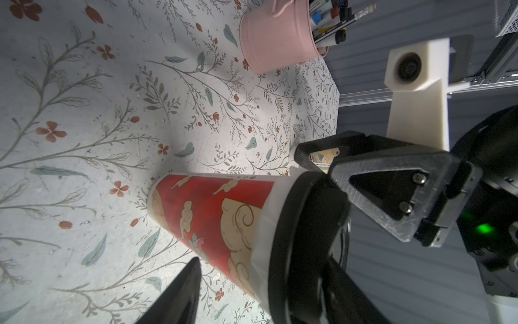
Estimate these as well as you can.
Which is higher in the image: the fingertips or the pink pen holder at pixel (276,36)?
In the image, the pink pen holder at pixel (276,36) appears higher than the fingertips.

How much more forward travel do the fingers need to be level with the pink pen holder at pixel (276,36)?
244 mm in the pointing direction.

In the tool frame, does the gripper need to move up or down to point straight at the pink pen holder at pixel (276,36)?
Move the gripper up.

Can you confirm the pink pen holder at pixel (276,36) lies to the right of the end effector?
Yes.

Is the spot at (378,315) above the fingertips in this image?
No.

